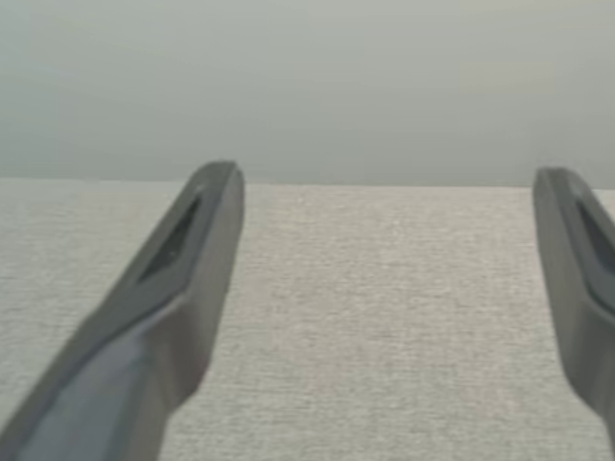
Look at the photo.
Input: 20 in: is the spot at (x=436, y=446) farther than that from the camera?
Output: no
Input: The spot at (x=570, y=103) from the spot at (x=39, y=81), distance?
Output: 466 mm
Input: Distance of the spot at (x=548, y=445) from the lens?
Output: 290 mm
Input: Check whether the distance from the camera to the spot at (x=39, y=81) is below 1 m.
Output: yes
